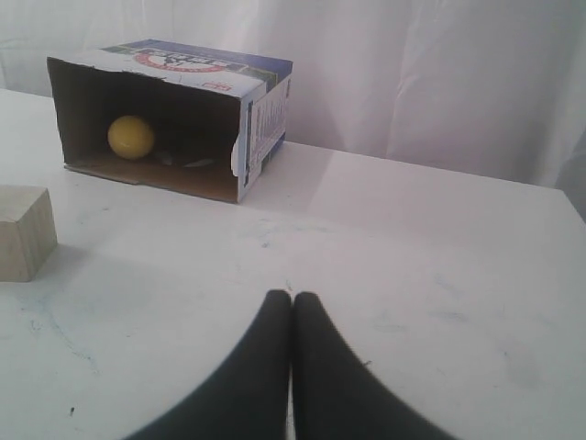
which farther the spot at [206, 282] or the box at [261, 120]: the box at [261, 120]
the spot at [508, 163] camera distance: 30.3 inches
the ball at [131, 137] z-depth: 24.2 inches
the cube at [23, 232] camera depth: 14.9 inches
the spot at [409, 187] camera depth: 25.5 inches
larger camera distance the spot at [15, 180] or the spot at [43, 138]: the spot at [43, 138]
